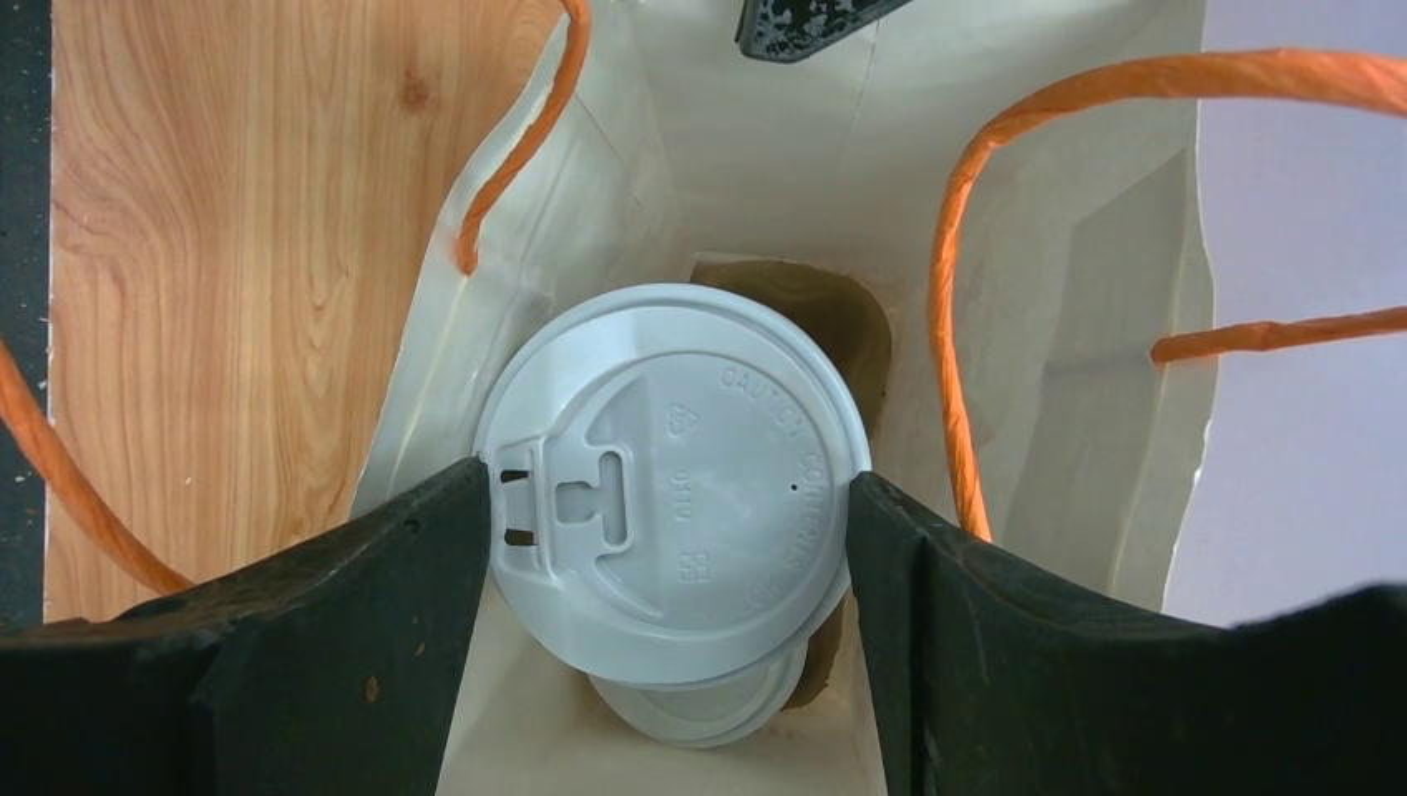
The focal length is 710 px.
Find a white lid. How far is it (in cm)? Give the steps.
Location: (671, 446)
Edge pixels: (646, 285), (706, 680)
Size in the image = sqrt((706 - 646)^2 + (680 - 285)^2) = 400 px
Physical size: about 8.0 cm
Distance from the camera = focal length * physical size / size in the image = 710 * 8.0 / 400 = 14.2 cm
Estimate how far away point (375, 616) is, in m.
0.095
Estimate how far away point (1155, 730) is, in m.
0.052
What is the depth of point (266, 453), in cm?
27.3
